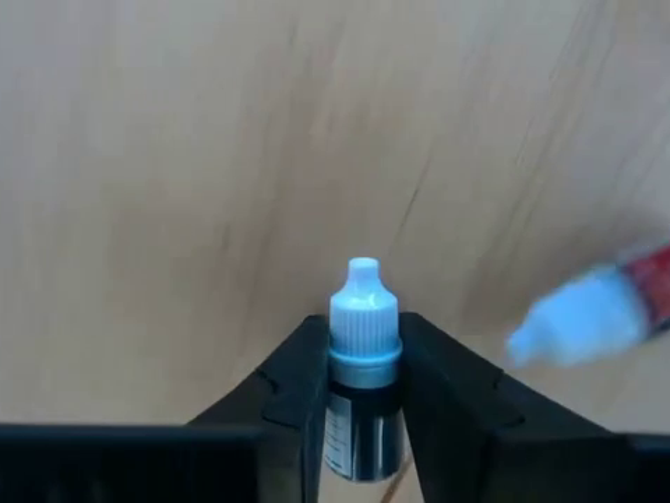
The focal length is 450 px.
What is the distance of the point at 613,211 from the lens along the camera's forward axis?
4.50 inches

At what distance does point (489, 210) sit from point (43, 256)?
109mm

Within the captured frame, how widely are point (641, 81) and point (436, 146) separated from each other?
49mm

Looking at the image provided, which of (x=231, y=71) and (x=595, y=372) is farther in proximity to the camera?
(x=595, y=372)

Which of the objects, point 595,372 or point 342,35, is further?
point 595,372

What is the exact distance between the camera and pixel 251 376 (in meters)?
0.071

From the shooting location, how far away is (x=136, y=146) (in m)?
0.102

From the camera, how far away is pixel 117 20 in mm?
96

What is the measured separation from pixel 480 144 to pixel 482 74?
0.016 m

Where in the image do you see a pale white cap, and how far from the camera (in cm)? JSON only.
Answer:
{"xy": [359, 366], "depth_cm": 8.8}

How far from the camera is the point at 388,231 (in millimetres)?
111

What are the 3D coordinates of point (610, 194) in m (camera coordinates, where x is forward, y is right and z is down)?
(0.113, 0.067, -0.014)

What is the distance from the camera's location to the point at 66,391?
113 millimetres

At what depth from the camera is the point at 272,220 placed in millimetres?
108

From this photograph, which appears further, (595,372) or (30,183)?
(595,372)

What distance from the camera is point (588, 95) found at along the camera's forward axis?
10.8 centimetres

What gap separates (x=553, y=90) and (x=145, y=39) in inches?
3.67

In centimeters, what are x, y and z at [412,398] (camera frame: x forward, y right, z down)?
(8.4, 1.4, 2.7)
